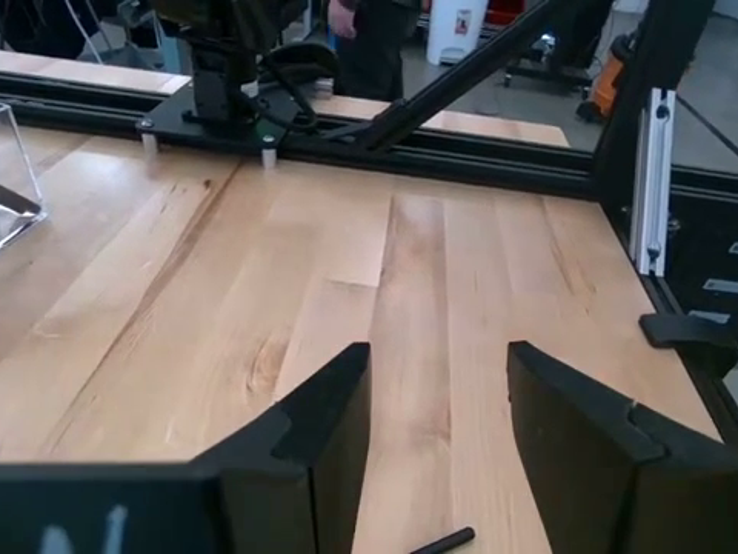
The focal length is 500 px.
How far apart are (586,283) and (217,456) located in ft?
1.137

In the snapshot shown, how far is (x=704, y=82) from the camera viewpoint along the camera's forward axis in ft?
12.649

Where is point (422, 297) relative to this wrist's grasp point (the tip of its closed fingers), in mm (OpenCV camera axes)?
(19, -6, 221)

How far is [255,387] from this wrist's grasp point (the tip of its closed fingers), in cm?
17.5

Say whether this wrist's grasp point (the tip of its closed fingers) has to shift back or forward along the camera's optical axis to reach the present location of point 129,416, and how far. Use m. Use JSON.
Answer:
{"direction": "forward", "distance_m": 0.135}

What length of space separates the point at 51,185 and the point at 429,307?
1.017ft

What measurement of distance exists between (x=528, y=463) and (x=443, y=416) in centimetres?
17.1

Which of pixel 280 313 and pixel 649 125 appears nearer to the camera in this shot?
pixel 280 313

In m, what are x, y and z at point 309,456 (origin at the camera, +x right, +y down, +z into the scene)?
(-0.007, 0.022, 0.061)

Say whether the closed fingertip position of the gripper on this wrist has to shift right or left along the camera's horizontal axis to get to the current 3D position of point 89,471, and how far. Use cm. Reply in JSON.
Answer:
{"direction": "left", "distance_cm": 3.7}

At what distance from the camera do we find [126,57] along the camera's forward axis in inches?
91.17

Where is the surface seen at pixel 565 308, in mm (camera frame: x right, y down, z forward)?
(134, 22, 333)

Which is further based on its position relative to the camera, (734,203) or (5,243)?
(734,203)

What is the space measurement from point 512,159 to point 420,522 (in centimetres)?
36.9

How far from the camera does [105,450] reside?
0.751 feet

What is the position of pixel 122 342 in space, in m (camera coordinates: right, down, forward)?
(-0.135, 0.036, 0.279)

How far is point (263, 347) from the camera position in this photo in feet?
0.936

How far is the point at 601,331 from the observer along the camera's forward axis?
0.318 m

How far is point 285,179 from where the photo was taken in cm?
43.9

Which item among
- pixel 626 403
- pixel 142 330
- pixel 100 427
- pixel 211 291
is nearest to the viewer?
pixel 626 403

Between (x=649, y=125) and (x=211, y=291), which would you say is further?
(x=649, y=125)

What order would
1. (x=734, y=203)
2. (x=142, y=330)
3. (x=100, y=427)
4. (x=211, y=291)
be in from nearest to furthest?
(x=100, y=427)
(x=142, y=330)
(x=211, y=291)
(x=734, y=203)

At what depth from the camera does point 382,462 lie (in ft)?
0.767

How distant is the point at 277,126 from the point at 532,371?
16.58 inches

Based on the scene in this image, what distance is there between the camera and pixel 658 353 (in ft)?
1.006

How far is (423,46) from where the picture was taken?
3.694 metres

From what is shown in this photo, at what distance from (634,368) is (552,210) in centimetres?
18.5
